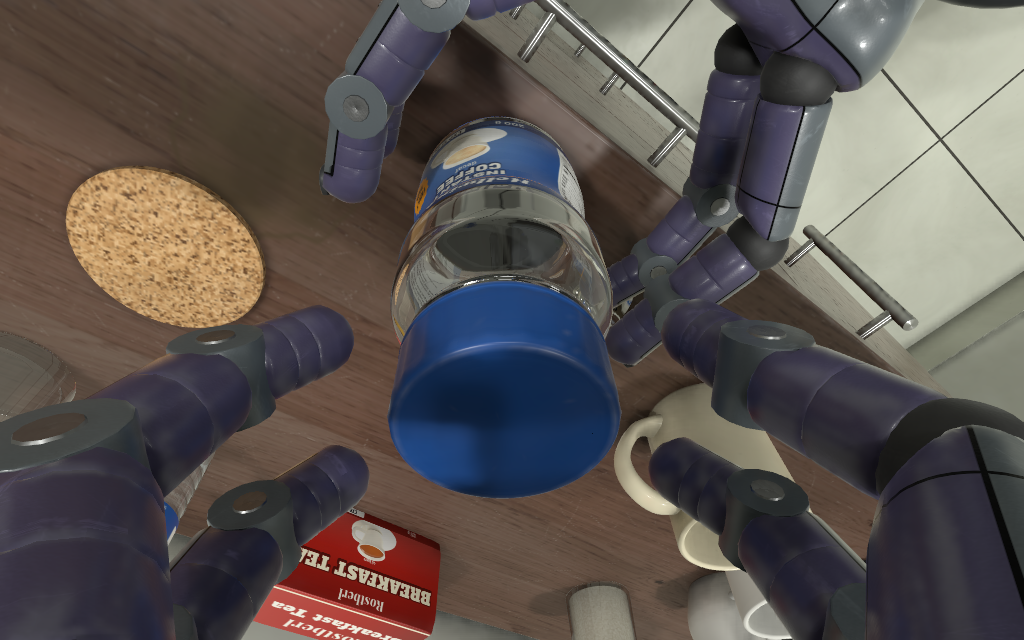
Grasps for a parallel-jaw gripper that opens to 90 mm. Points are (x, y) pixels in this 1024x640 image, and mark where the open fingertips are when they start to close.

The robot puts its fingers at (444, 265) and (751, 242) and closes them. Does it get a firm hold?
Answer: No

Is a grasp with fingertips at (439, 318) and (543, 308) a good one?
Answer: No

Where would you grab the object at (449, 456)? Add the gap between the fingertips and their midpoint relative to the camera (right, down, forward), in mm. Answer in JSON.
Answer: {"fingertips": [[364, 347], [636, 338]], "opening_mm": 85, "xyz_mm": [-3, 7, 162]}

